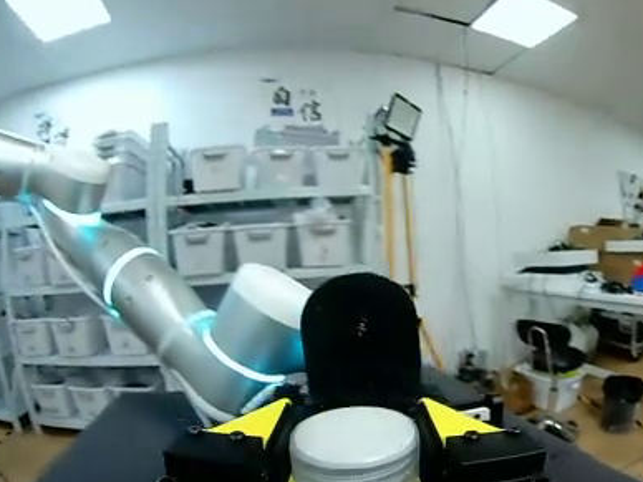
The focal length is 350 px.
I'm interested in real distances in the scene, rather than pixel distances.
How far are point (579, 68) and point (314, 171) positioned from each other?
2584 millimetres

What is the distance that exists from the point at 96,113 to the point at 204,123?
92.8 cm

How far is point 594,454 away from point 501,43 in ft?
9.205

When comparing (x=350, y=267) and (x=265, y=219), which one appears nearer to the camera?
(x=350, y=267)

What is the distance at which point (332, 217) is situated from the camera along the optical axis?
5.643 ft

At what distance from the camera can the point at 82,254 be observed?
401 millimetres

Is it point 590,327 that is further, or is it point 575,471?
point 590,327

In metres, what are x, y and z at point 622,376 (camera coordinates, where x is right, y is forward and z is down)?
(1.613, 1.252, 0.688)

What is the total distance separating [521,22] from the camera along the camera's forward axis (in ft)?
5.726

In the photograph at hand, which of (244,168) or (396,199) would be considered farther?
(396,199)

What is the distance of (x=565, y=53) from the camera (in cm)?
205.0

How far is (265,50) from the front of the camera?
233.6 centimetres

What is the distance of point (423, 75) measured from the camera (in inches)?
98.48

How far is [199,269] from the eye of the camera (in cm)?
167.7

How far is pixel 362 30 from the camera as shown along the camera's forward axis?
217.1cm

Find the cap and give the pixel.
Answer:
[353,462]

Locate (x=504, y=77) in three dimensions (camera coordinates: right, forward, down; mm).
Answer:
(1604, 2629, -1559)

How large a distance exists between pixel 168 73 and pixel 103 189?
2.262 metres
